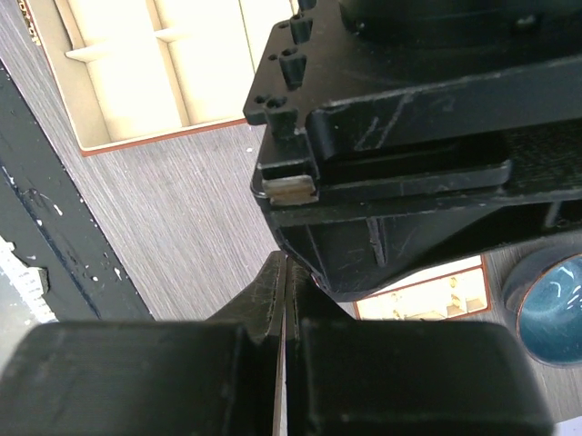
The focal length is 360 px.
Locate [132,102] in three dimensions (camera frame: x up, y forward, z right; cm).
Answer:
(11.5, 35.3, -16.0)

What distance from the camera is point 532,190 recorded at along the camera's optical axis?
2.56 inches

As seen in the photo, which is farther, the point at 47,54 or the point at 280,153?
the point at 47,54

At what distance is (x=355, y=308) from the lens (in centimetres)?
42.0

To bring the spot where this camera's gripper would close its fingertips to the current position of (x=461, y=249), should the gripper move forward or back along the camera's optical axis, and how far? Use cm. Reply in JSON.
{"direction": "back", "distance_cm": 4.7}

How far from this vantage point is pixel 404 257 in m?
0.114

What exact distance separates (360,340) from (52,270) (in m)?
0.475

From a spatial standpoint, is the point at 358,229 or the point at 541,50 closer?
the point at 541,50

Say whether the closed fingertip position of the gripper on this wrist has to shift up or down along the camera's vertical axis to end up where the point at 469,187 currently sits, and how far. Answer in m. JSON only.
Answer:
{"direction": "up", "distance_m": 0.024}

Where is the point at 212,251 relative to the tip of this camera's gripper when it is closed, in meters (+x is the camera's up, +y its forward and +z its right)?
(-0.021, 0.261, -0.089)

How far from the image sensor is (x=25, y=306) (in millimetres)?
423

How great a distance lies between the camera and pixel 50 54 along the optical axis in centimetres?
29.0

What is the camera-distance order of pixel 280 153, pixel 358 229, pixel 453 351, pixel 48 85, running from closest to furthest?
1. pixel 453 351
2. pixel 280 153
3. pixel 358 229
4. pixel 48 85

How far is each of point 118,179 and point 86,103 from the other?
0.275 ft

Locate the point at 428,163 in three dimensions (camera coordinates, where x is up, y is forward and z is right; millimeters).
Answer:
(10, 68, 26)

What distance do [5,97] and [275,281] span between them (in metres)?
0.400

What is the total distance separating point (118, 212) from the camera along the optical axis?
393 millimetres

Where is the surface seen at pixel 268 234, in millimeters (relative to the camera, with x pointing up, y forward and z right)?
(-20, 407, -27)

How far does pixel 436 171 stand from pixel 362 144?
0.055 ft

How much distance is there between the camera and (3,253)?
40.2 centimetres

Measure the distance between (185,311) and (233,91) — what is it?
0.263 metres

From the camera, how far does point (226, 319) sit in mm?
78

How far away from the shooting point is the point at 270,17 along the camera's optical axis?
0.915 ft

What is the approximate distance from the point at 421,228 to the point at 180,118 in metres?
0.299

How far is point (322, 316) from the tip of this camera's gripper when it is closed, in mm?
69

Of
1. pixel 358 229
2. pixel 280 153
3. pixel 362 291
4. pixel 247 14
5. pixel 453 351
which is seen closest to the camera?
pixel 453 351

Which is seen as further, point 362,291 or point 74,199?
point 74,199
